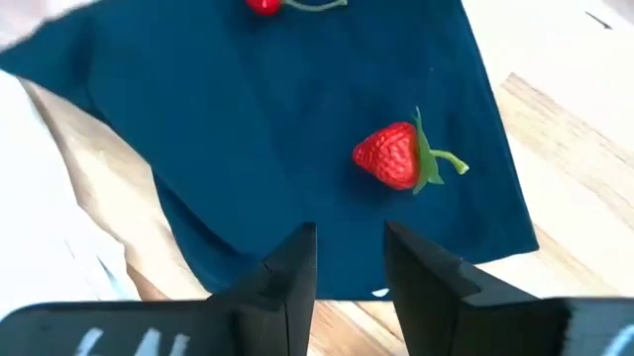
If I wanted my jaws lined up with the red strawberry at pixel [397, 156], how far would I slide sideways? Around 2.4 centimeters to the right.
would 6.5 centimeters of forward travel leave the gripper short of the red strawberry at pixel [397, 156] nope
